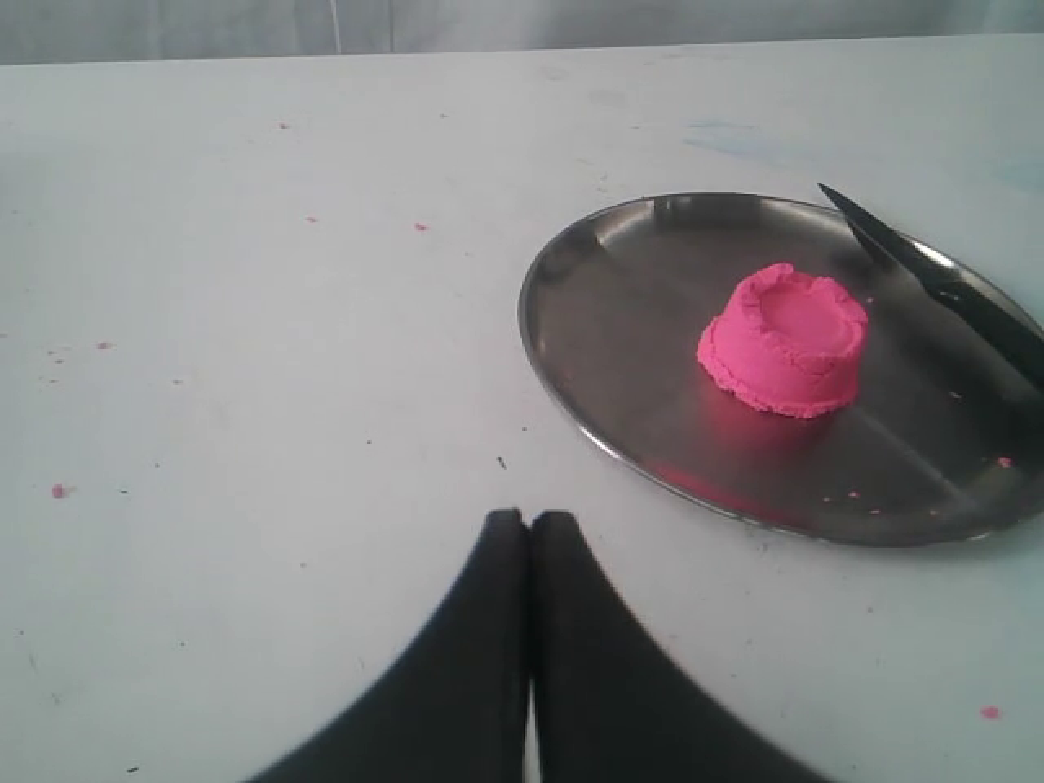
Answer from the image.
Estimate how far from the lens the pink dough at (787, 341) is. around 0.348 meters
I need the width of the pink dough at (787, 341). around 0.065 meters
Please determine how far apart the steel plate at (637, 327) and the black knife at (946, 294) are. around 0.162 meters
Estimate the camera's range to the steel plate at (637, 327). around 0.400 meters
Looking at this photo, what's the depth of the black knife at (946, 294)? around 0.415 meters
